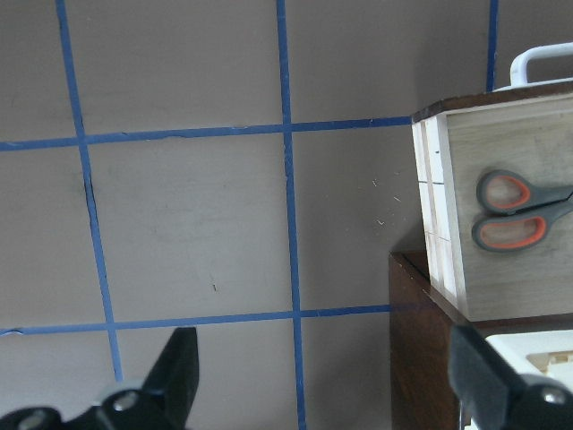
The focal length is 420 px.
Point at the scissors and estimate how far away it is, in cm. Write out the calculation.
Position in the image: (532, 208)
Endpoints: (519, 249), (526, 181)
Apparent size = sqrt((526 - 519)**2 + (249 - 181)**2) = 68 px
Real size ~ 6.5 cm
Depth = focal length * real size / apparent size = 420 * 6.5 / 68 = 40.1 cm
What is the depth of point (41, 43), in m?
0.457
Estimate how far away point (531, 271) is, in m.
0.404
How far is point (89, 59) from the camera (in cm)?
46.3
